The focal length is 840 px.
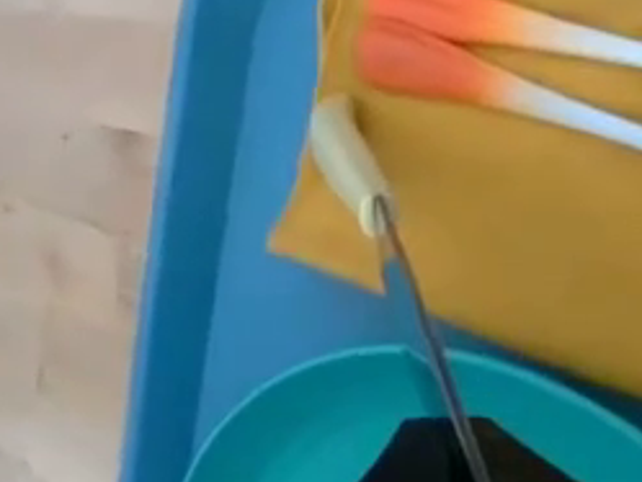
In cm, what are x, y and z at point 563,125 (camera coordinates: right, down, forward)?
(6.2, -2.9, 21.3)

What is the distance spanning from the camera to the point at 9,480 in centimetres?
45.9

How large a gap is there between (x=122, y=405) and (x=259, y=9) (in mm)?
187

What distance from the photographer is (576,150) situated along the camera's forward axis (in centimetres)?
21.1

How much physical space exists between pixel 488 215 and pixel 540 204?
0.053ft

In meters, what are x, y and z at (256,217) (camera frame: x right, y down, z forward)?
(-0.024, -0.008, 0.311)

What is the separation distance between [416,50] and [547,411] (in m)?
0.11

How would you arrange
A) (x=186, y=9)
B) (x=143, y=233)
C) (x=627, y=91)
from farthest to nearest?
1. (x=143, y=233)
2. (x=186, y=9)
3. (x=627, y=91)

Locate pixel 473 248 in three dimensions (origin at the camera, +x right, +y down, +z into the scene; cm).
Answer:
(4.3, 0.3, 23.2)

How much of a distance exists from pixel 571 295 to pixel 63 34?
0.986ft

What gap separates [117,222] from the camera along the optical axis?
38.2 cm

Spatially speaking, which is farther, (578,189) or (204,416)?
(204,416)

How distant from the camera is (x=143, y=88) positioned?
1.208ft

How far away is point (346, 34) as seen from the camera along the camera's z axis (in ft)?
0.87

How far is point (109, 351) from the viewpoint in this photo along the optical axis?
387mm

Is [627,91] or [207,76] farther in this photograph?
[207,76]

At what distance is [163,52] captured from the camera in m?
0.36

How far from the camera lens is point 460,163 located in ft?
0.78

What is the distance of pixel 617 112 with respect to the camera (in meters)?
0.20

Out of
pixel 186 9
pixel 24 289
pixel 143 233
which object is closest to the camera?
pixel 186 9

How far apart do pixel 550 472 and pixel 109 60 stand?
0.34 meters

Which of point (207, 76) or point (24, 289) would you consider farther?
point (24, 289)

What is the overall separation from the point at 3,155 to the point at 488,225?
1.052 feet
